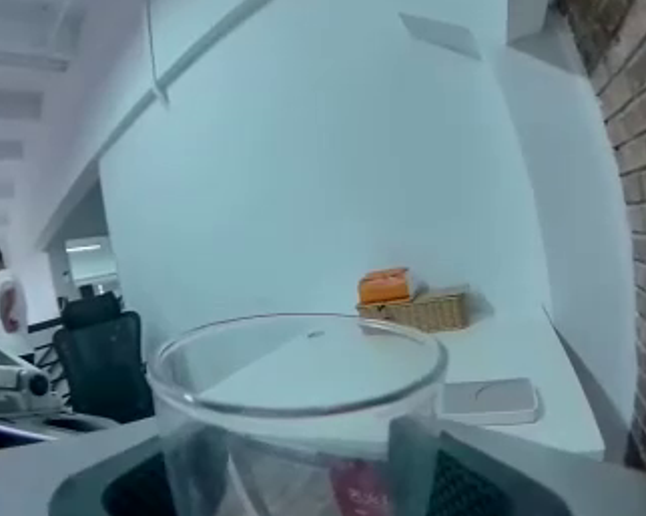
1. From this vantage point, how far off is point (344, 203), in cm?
It's 98 cm away.
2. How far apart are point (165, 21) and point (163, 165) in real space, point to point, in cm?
I get 79 cm.
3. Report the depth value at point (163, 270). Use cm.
The camera is 155 cm from point (163, 270).
